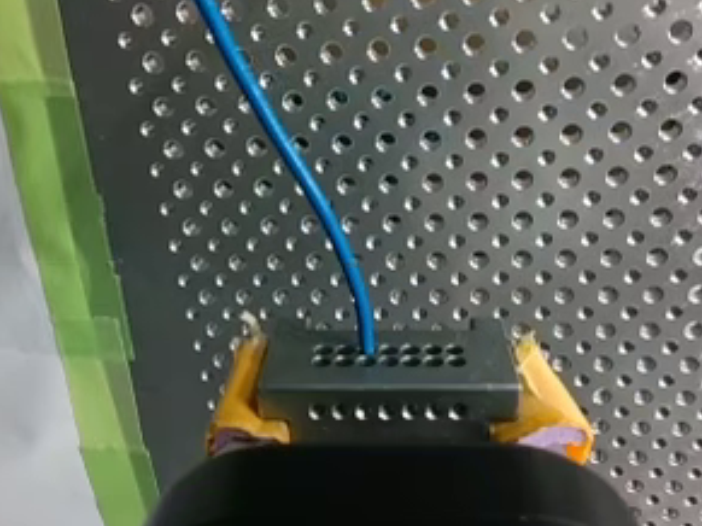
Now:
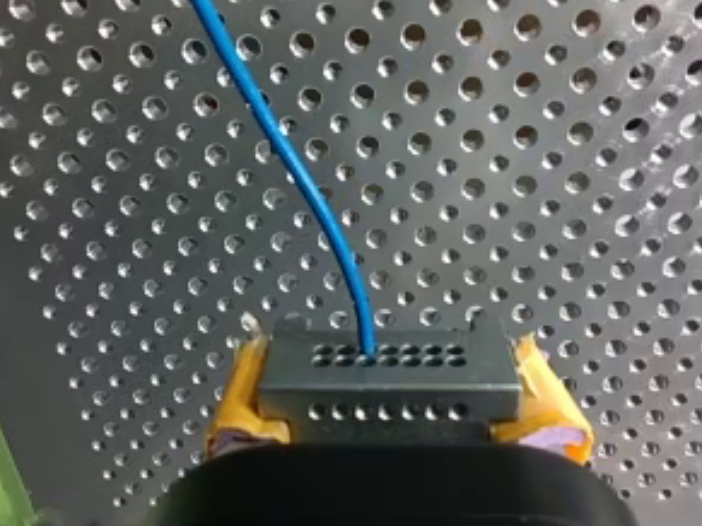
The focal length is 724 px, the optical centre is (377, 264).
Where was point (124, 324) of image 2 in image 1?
hidden
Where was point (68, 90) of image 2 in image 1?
[250, 246]
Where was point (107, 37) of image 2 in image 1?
[285, 212]
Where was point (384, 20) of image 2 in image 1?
[500, 208]
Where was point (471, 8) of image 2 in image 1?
[570, 203]
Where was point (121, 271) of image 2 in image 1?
hidden
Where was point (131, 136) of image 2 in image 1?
[294, 280]
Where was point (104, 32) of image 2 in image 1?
[283, 208]
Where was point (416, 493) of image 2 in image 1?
on the gripper
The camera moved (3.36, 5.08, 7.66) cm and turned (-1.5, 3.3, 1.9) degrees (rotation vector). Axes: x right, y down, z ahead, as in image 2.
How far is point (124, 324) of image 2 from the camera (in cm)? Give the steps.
Same point in image 1: hidden, so can't triangulate
Depth ≈ 33.2 cm
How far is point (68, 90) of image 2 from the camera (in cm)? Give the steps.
Same point in image 1: (250, 246)
Lens distortion: small
Without the rotation = (250, 246) rotated by (1.5, -3.3, -1.9) degrees = (206, 232)
Disparity in y = 232 − 90 = 142 px
Pixels from centre = 232 − 264 = -32 px
Depth = (focal length × move down − pixels from centre × move ahead) ÷ disparity = (724 × 5.08 − (-32) × 7.66) ÷ 142 = (3677.92 − (-245.12)) ÷ 142 = 3923.04 ÷ 142 = 27.6 cm
